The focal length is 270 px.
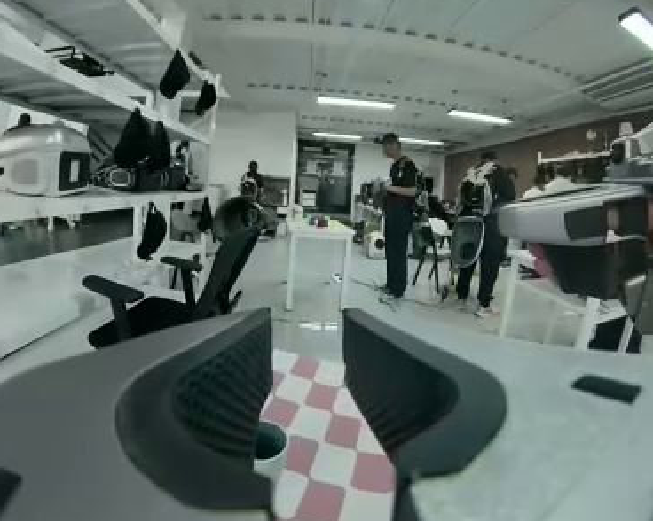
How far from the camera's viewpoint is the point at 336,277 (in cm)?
337.5

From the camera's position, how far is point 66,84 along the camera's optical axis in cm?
48.8

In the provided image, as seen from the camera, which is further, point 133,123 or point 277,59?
point 277,59

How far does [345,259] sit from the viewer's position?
7.985ft

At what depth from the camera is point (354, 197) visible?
5.063 meters

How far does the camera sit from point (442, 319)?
2.468 m

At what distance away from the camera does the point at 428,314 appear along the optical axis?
101.09 inches

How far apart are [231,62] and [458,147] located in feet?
15.599

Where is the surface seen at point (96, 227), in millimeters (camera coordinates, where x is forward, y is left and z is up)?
(3080, 3266, 267)

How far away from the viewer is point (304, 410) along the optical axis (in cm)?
60.4

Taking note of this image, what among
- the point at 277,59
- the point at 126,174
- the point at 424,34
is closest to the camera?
the point at 126,174

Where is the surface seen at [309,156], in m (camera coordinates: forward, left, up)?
(4.721, 0.305, 1.925)

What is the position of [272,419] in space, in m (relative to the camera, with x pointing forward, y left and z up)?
(0.567, 0.109, -0.349)

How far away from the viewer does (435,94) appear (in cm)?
369.8

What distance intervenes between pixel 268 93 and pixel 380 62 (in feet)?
6.815

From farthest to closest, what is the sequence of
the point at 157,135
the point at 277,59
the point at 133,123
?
the point at 277,59, the point at 157,135, the point at 133,123

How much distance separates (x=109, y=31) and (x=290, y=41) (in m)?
2.044

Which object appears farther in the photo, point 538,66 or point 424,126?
point 424,126

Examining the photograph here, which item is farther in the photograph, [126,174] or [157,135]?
[126,174]

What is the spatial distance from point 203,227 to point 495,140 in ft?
18.611

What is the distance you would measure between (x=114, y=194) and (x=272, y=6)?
7.486ft

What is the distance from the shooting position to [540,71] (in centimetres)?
235.5

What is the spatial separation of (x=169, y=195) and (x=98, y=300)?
0.700m
